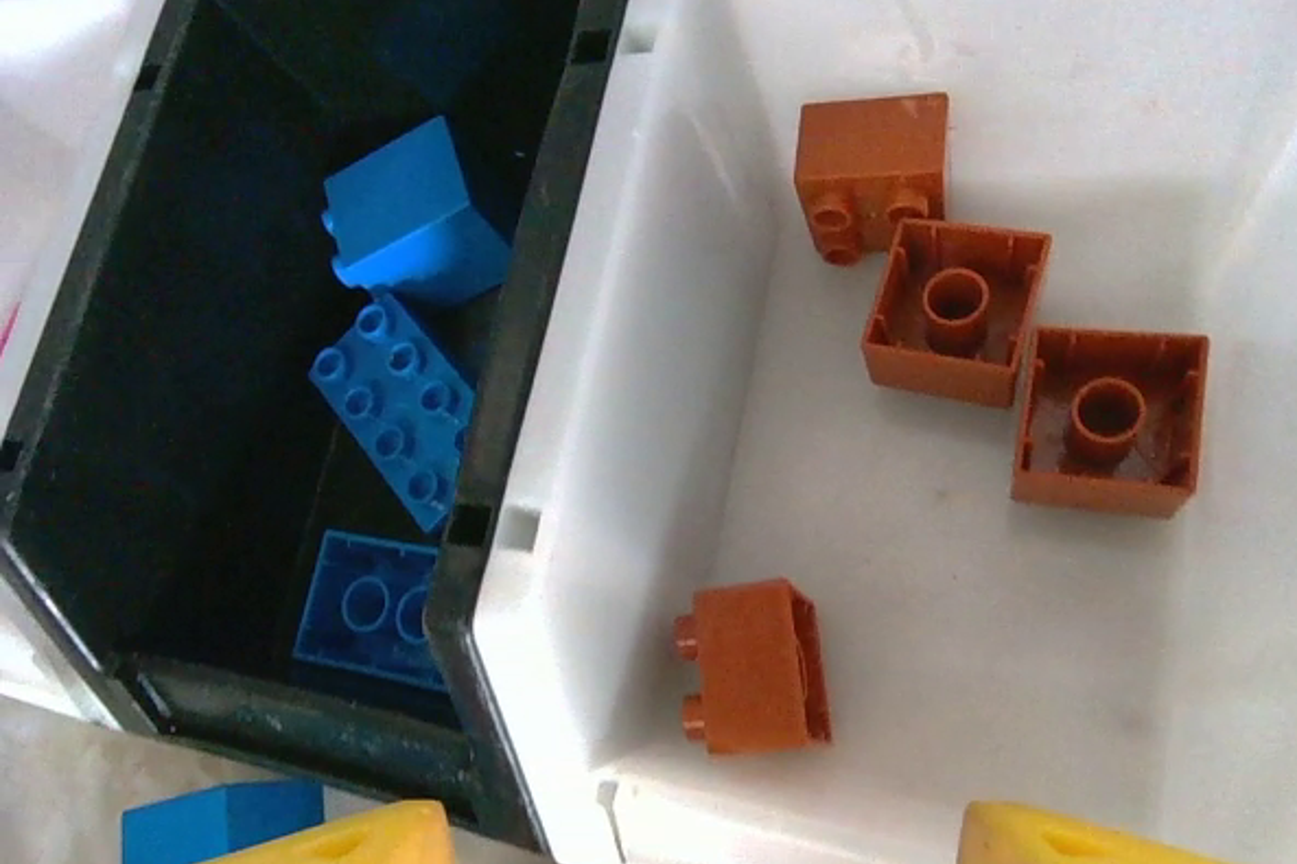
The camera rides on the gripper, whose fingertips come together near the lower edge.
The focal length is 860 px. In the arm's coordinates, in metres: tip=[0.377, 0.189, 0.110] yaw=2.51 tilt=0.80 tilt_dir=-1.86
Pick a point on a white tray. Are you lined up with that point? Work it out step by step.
White tray: pixel (985, 711)
Spot straight below the gripper: (809, 823)
Error right in the image ≈ 0.028 m
Error up in the image ≈ 0.021 m
Image right, in the arm's axes = (cos(yaw), sin(yaw)) = (cos(2.51), sin(2.51)) = (-0.807, 0.590)
Image up, in the arm's axes = (-sin(yaw), cos(yaw)) = (-0.590, -0.807)
Move = error right × image right + error up × image up = 0.028 × (-0.807, 0.590) + 0.021 × (-0.590, -0.807) = (-0.035, 0.000) m
Goal = tip + move = (0.377, 0.189) + (-0.035, 0.000) = (0.342, 0.189) m
Distance to move = √((-0.035)² + 0.000²) = 0.035 m
Lined up (within 0.02 m)? 0.035 ≥ 0.02, so no
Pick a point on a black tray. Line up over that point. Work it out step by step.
Black tray: pixel (200, 425)
Spot straight below the gripper: (809, 823)
Error right in the image ≈ -0.144 m
Error up in the image ≈ 0.089 m
Image right, in the arm's axes = (cos(yaw), sin(yaw)) = (cos(2.51), sin(2.51)) = (-0.807, 0.590)
Image up, in the arm's axes = (-sin(yaw), cos(yaw)) = (-0.590, -0.807)
Move = error right × image right + error up × image up = -0.144 × (-0.807, 0.590) + 0.089 × (-0.590, -0.807) = (0.064, -0.157) m
Goal = tip + move = (0.377, 0.189) + (0.064, -0.157) = (0.441, 0.032) m
Distance to move = √(0.064² + (-0.157)²) = 0.170 m
Lined up before moving (within 0.02 m)? 0.170 ≥ 0.02, so no
